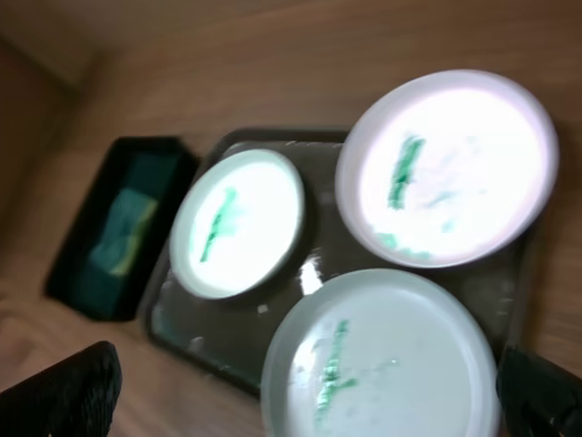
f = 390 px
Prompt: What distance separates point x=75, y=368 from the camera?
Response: about 8.0 centimetres

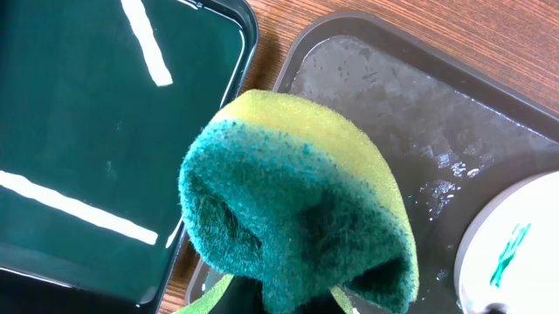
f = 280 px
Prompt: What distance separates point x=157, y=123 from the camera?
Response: about 21.7 centimetres

